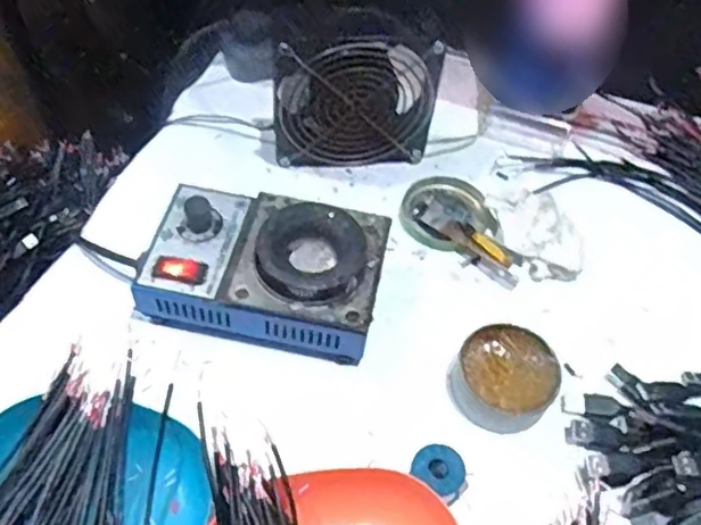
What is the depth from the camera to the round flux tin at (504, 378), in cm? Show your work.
Edges: (446, 378), (561, 378)
Real size across the line of sight ≈ 7.3 cm
Size in the image = 561 − 446 = 115 px
Focal length ≈ 700 px
Depth = focal length × real size ÷ size in the image = 700 × 7.3 ÷ 115 = 44.4 cm
